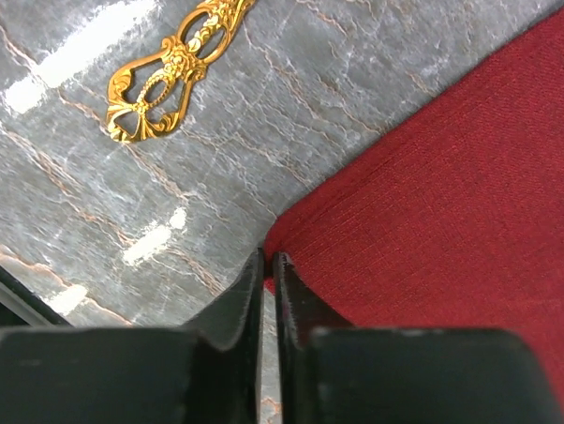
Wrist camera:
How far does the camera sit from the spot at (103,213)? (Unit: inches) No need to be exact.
Approx. 5 inches
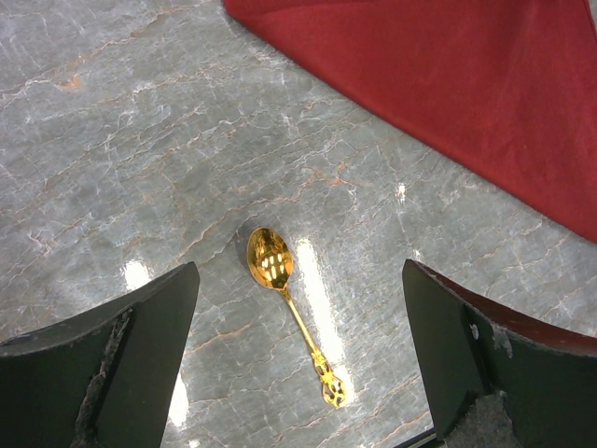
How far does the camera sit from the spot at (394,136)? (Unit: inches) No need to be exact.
Approx. 16 inches
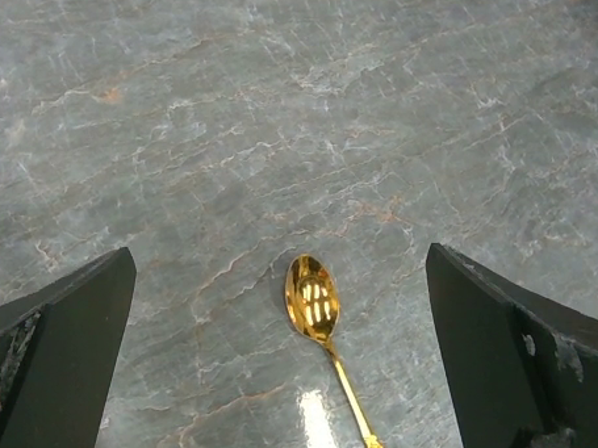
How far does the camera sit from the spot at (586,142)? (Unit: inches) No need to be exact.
Approx. 22 inches
